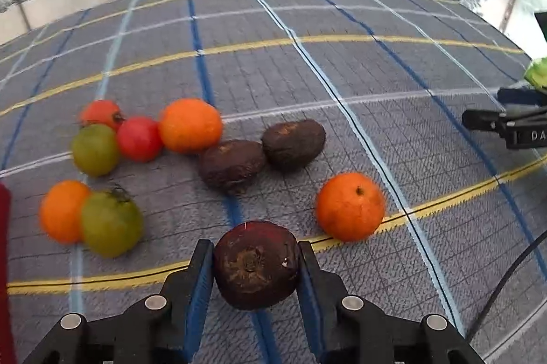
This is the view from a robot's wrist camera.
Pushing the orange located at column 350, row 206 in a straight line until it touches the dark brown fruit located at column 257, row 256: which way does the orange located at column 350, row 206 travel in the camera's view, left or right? Left.
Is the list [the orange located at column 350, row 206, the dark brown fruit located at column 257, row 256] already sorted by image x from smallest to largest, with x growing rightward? No.
